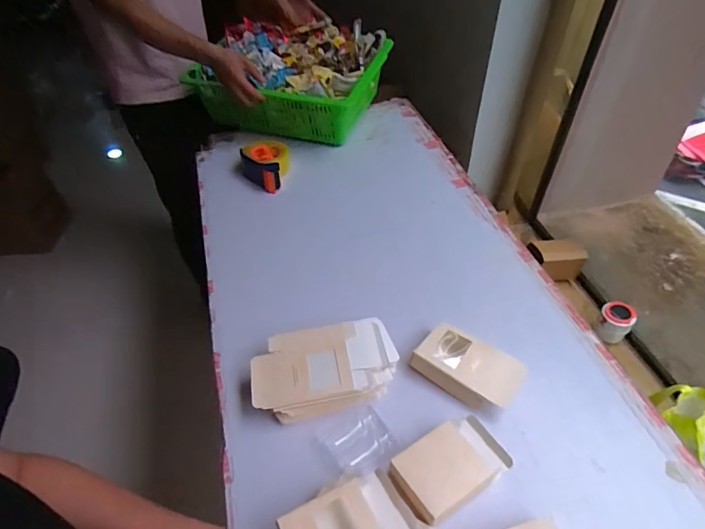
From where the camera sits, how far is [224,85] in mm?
1214

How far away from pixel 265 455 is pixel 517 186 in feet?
5.287

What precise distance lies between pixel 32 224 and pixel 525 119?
214.2 cm

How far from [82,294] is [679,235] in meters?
2.627

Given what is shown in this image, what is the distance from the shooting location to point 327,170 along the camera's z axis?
1.192 m

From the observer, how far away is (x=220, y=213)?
1220 mm

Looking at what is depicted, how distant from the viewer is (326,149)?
124.5cm

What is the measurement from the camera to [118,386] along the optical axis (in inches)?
79.87

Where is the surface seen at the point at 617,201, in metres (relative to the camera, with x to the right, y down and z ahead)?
(1.129, -0.265, 1.943)

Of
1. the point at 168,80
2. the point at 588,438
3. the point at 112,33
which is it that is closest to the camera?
the point at 588,438

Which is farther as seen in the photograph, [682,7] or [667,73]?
[667,73]

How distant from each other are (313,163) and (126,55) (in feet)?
1.904

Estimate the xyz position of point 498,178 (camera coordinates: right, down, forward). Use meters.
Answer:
(0.668, -0.390, 2.076)

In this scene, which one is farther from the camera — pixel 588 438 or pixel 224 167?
pixel 224 167

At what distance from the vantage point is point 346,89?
1188mm

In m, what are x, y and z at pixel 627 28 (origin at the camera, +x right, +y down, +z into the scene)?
(0.814, -0.696, 1.384)

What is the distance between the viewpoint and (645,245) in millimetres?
1869

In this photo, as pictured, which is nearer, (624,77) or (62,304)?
(624,77)

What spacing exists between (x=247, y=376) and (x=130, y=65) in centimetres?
100.0

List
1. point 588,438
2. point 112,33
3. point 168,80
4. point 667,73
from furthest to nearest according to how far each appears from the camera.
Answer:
point 667,73, point 168,80, point 112,33, point 588,438

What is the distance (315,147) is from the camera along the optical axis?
4.118 feet

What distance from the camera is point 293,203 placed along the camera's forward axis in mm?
1163

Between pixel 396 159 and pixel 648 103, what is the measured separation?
40.95 inches
